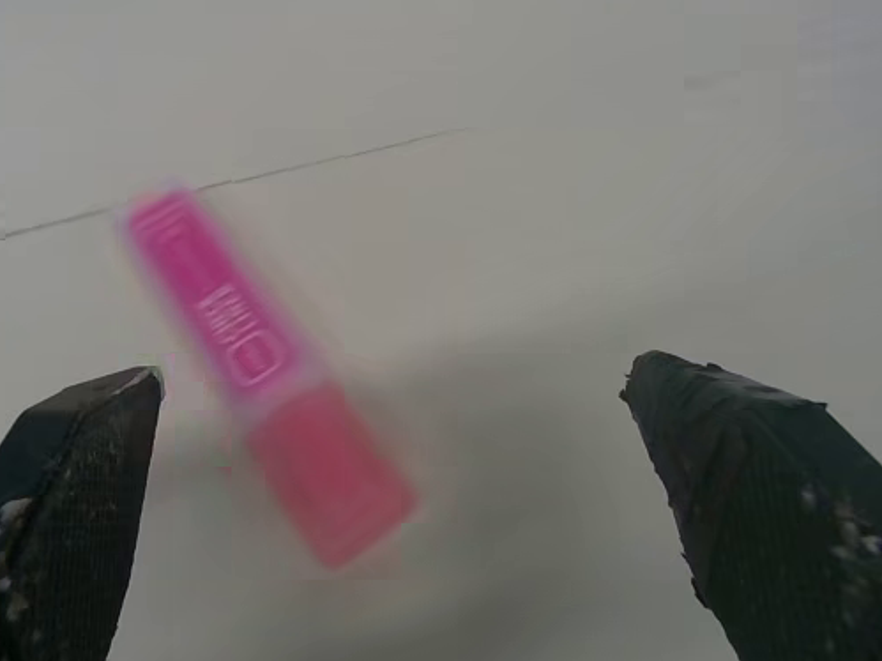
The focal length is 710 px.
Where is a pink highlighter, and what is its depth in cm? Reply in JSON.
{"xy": [267, 352], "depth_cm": 16.6}
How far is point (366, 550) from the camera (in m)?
0.139
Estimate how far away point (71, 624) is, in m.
0.069
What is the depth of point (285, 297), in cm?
17.3
